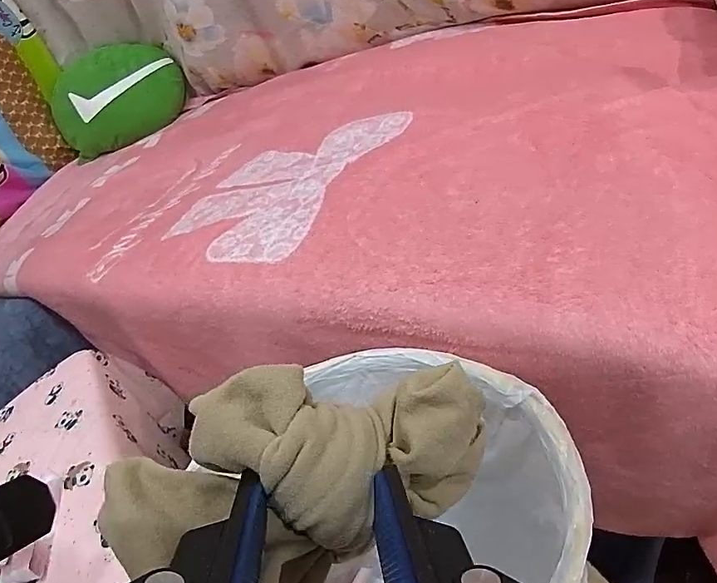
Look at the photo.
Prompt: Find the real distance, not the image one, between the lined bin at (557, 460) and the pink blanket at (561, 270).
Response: approximately 11.5 centimeters

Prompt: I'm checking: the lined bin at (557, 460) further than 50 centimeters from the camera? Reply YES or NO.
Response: NO

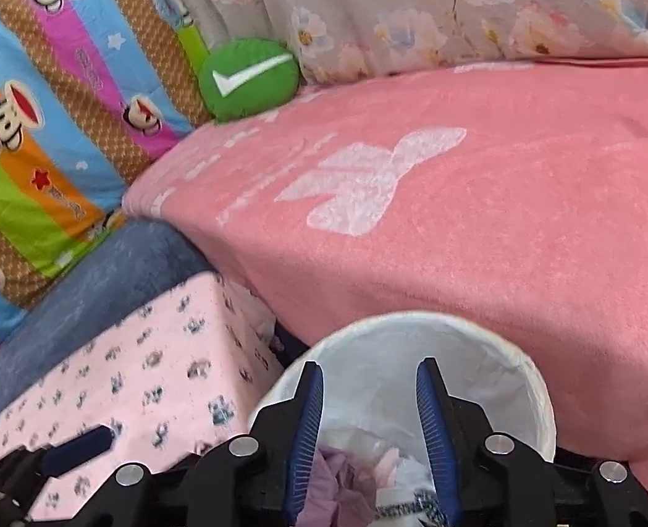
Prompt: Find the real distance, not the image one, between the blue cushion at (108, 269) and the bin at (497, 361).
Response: approximately 91.4 centimeters

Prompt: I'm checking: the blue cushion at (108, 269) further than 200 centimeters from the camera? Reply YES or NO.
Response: NO

